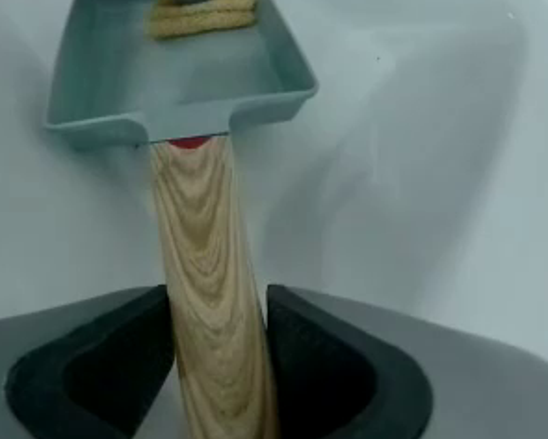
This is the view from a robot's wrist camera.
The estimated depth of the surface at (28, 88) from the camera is 0.15 m.
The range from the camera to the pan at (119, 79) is 0.17 m.
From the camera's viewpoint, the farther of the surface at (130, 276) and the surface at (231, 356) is the surface at (130, 276).
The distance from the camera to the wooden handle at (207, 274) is 0.09 m.
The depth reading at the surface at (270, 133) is 0.20 m.
